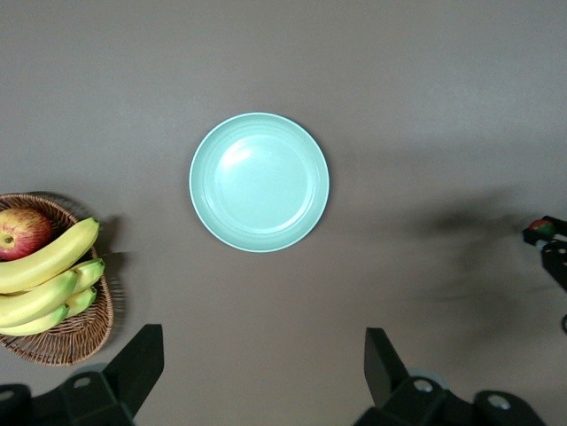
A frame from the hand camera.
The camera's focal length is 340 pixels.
Were the red-yellow apple swapped with the held strawberry at [541, 231], would the red-yellow apple move toward the right side of the frame? Return JSON. -> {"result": "yes"}
If the red-yellow apple were slid straight up to the top edge of the photo, would it still be in the right half? Return JSON. -> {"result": "no"}
